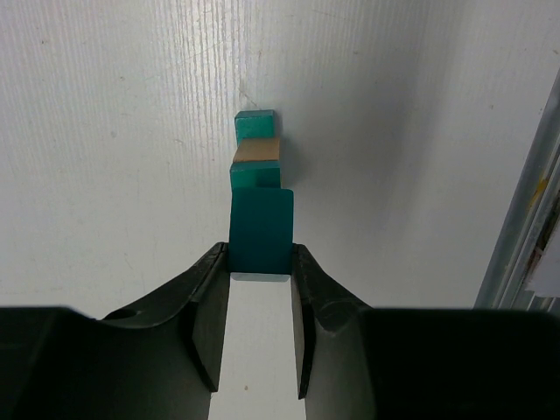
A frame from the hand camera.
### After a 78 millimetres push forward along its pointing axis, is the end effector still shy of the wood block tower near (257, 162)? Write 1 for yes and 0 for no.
0

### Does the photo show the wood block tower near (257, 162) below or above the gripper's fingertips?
In the photo, the wood block tower near (257, 162) is above the gripper's fingertips.

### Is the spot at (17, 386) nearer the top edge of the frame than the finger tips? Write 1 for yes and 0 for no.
0.

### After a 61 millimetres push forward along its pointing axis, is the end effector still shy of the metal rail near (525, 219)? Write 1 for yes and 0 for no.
1

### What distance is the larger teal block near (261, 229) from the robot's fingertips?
Measured from the fingertips, the larger teal block near (261, 229) is 11 millimetres away.

